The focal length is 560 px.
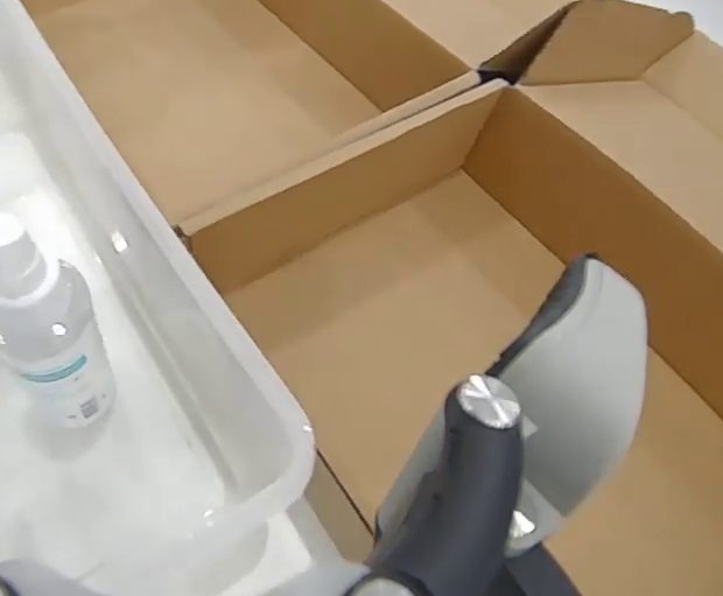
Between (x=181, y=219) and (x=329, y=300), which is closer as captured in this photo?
(x=181, y=219)

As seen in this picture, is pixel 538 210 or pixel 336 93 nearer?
pixel 538 210

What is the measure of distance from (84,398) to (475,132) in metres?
0.270

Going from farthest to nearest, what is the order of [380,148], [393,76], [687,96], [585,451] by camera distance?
[687,96], [393,76], [380,148], [585,451]

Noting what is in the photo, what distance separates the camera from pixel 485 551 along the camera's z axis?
79 mm

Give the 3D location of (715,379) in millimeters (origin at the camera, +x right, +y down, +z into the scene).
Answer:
(175, 40, 332)

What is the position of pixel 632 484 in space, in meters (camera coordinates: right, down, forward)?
(0.126, 0.088, 0.312)

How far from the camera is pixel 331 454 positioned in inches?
10.89

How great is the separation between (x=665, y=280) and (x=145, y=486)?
0.280 m

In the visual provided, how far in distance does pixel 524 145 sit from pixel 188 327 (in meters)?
0.229

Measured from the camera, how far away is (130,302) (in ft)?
0.939

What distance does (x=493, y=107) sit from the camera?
1.132 ft

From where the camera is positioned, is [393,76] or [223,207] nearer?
[223,207]

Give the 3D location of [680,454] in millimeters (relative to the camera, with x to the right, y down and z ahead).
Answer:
(155, 77, 326)

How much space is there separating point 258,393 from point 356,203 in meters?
0.167

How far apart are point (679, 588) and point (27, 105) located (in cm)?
43.3

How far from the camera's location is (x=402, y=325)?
0.320 metres

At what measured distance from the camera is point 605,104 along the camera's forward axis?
1.267ft

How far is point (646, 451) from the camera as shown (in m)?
0.322

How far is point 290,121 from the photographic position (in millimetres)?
374

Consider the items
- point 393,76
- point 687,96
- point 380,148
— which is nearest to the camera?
point 380,148

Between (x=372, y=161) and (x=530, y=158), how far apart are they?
0.336 ft

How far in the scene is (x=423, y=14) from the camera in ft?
1.208
